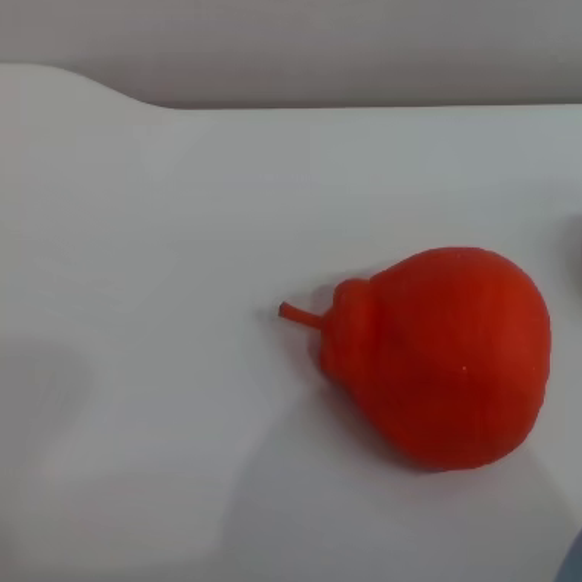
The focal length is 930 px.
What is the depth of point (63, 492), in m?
0.30
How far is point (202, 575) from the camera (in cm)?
30.6
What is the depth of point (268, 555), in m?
0.32
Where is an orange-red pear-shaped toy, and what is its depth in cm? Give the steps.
Pixel: (437, 342)
Edges: (396, 266), (472, 466)
Size in the image = sqrt((472 - 396)**2 + (466 - 266)**2) = 214 px
Actual size ~ 7.9 cm
Distance = focal length * actual size / size in the image = 930 * 7.9 / 214 = 34.3 cm
